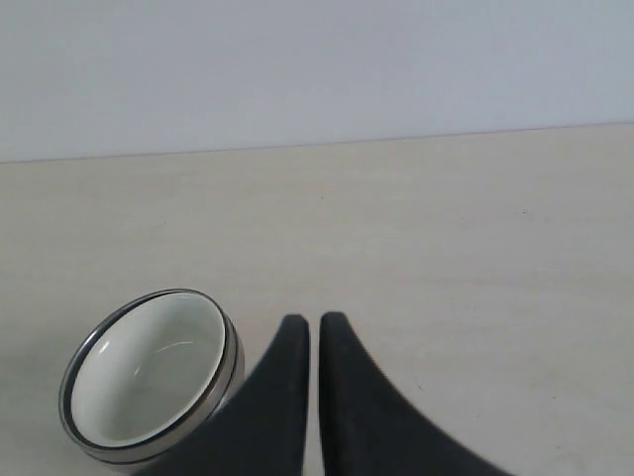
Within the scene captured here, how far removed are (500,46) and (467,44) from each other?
36 mm

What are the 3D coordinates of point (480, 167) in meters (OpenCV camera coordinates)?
(0.194, -0.062, 0.577)

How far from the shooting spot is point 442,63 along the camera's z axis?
0.572 metres

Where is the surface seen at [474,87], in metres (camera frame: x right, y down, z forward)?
(0.188, -0.157, 0.584)

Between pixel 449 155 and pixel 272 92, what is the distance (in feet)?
0.800

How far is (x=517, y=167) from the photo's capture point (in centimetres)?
56.1

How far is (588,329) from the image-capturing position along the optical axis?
39.7cm

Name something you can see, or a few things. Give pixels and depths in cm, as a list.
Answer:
- white bowl (150, 367): 42.8 cm

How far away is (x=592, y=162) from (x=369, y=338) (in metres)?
0.320

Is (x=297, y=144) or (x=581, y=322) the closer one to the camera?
(x=581, y=322)

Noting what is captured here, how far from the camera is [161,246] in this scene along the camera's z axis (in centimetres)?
61.4

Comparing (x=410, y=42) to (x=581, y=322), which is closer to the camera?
(x=581, y=322)

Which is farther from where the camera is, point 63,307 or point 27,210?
point 27,210

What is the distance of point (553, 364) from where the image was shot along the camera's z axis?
15.10 inches

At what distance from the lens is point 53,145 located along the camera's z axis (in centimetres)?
82.3

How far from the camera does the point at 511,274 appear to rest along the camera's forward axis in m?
0.454

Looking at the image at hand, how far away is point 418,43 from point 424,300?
296mm

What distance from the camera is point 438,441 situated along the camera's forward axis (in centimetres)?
6.7
